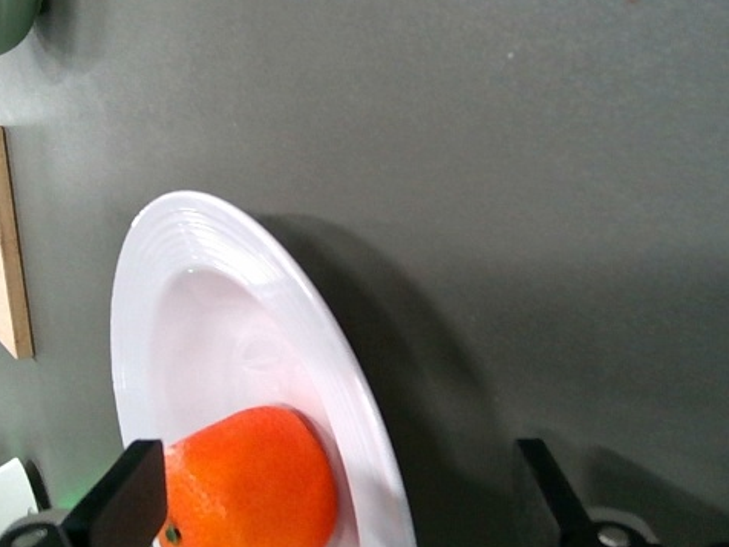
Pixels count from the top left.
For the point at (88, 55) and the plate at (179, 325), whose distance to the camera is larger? The point at (88, 55).
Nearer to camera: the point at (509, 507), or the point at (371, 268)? The point at (509, 507).
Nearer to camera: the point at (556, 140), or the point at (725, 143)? The point at (725, 143).
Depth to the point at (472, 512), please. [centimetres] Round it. 19 cm.
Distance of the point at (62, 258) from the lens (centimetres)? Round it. 48 cm.
